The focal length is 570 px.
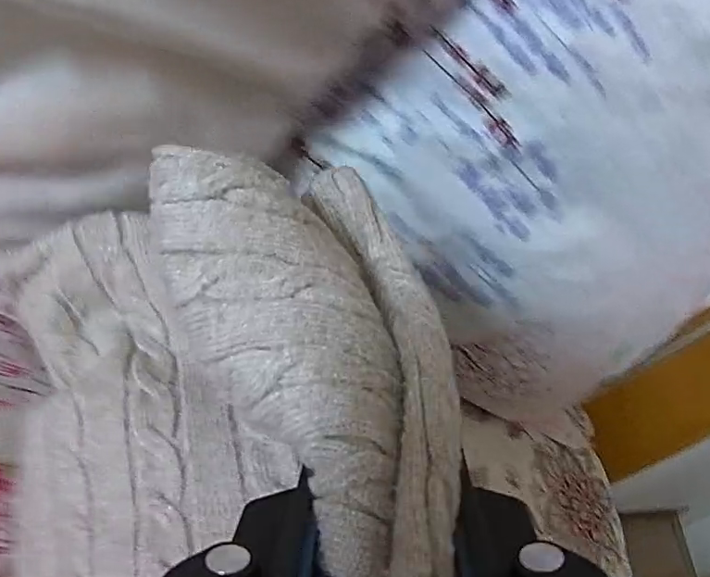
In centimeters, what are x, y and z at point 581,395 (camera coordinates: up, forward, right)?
(-9.2, 45.8, 19.6)

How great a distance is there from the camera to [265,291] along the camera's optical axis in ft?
0.398

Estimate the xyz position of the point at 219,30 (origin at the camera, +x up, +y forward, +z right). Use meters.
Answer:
(0.088, 0.176, -0.047)

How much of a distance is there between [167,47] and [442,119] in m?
0.142

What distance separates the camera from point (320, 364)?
0.114 meters

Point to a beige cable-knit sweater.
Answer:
(242, 375)

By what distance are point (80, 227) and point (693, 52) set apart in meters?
0.316

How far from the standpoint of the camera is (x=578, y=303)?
35.7cm

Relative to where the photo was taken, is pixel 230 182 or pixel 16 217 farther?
pixel 16 217

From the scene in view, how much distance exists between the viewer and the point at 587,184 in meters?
0.296

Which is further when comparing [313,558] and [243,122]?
[243,122]

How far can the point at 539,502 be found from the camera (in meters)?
0.485

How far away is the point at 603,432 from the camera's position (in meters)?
1.645

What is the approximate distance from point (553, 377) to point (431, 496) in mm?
356

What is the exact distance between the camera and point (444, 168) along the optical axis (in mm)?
277

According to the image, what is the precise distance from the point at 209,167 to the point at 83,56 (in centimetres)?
6.8

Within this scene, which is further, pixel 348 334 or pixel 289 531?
pixel 348 334

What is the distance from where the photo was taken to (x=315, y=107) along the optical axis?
247 mm
